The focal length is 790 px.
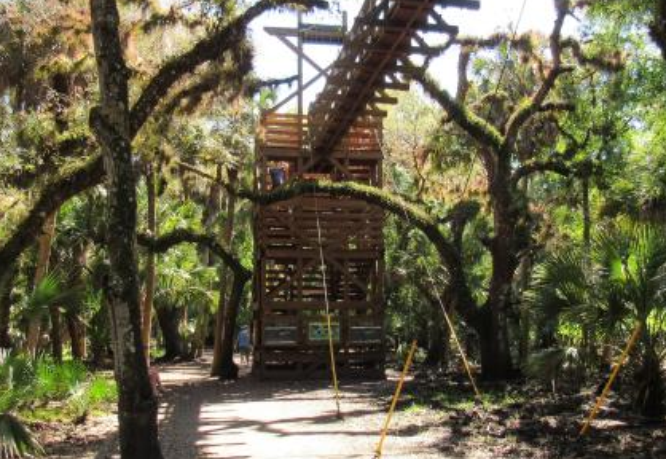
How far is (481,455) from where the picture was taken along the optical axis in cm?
958

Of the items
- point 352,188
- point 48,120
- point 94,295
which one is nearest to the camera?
point 48,120

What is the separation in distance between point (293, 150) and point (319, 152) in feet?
3.38

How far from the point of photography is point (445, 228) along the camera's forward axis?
2367cm

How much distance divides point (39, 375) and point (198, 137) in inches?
359

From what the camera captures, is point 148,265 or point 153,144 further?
point 148,265

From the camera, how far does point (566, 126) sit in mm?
19746

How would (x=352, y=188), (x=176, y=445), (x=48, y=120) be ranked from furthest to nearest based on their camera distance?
(x=352, y=188) → (x=48, y=120) → (x=176, y=445)

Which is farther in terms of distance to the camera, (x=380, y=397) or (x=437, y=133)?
(x=437, y=133)

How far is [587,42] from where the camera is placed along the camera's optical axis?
17593mm

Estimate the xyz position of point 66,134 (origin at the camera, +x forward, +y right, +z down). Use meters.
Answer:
(12.84, -4.23, -1.51)

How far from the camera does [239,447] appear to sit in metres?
10.6

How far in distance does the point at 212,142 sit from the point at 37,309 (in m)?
9.75

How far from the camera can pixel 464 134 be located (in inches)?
836

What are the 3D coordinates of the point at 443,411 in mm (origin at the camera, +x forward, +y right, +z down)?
(13474, 1914, 3144)

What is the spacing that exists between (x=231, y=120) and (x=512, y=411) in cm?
1341

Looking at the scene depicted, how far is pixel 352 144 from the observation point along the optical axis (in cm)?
2136

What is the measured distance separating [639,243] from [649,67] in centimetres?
601

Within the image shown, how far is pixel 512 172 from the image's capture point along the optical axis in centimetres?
1780

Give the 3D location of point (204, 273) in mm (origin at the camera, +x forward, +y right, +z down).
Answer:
(32942, -5268, 1811)

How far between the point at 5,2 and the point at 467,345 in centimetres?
1857

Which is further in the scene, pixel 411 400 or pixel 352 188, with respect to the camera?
pixel 352 188

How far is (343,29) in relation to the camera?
17496mm
